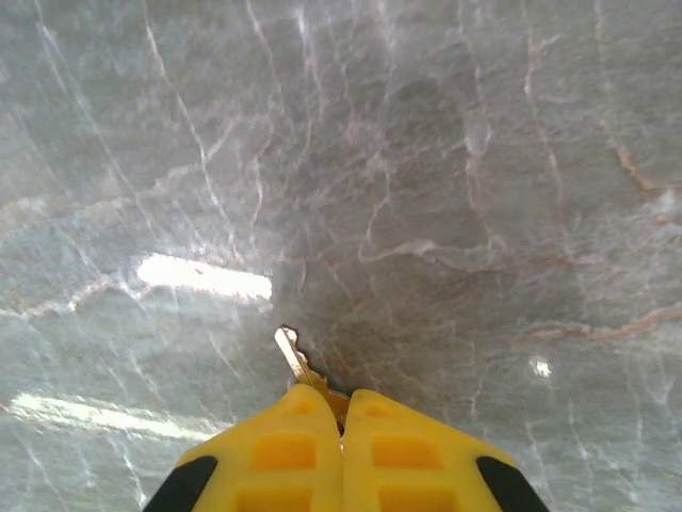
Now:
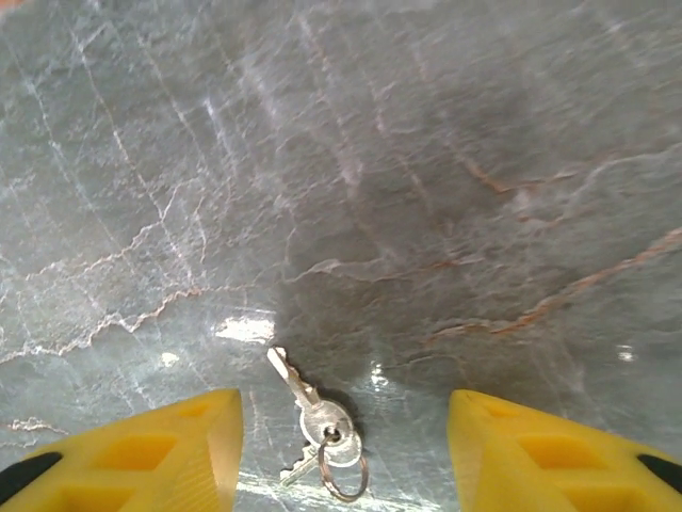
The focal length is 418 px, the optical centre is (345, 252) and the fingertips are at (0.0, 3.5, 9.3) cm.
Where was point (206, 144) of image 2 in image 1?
[286, 71]
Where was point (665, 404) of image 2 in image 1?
out of view
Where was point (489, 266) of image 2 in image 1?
[608, 268]
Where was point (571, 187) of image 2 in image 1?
out of view
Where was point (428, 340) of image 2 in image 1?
[518, 341]
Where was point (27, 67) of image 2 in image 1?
out of view
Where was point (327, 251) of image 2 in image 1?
[423, 230]
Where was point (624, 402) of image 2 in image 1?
out of view
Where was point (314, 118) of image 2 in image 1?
[446, 63]
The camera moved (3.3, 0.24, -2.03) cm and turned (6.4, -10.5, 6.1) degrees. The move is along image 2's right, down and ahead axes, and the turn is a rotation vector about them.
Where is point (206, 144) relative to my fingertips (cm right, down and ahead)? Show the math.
In image 1: (286, 71)
Lens distortion: small
Corrected for the turn = (286, 71) rotated by (-6.4, 10.5, -6.1) degrees = (348, 129)
Parallax in x = 348 - 206 = 142 px
Pixels from centre = 348 - 345 = 3 px
Depth = (focal length * move right - pixels from centre * move ahead) / parallax = (418 * 3.3 - 3 * (-2.03)) / 142 = (1379.4 - (-6.09)) / 142 = 1385.49 / 142 = 9.8 cm
Right of the camera = (x - centre x) * depth / focal length = (206 - 345) * 9.8 / 418 = -3.3 cm
Down from the camera = (y - centre y) * depth / focal length = (144 - 252) * 9.8 / 418 = -2.5 cm
Offset = (right, down, depth) - fingertips = (-3.3, -2.5, 9.8) - (0.0, 3.5, 9.3) = (-3.3, -6.0, 0.5) cm
Between the fingers? no
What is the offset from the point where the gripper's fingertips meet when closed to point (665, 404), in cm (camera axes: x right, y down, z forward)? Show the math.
In image 1: out of view, so can't triangulate
Depth ~ 8.5 cm
Right of the camera = (x - centre x) * depth / focal length = (665 - 345) * 8.5 / 418 = 6.5 cm
Down from the camera = (y - centre y) * depth / focal length = (404 - 252) * 8.5 / 418 = 3.1 cm
Offset = (right, down, depth) - fingertips = (6.5, 3.1, 8.5) - (0.0, 3.5, 9.3) = (6.5, -0.4, -0.8) cm
Between the fingers? no
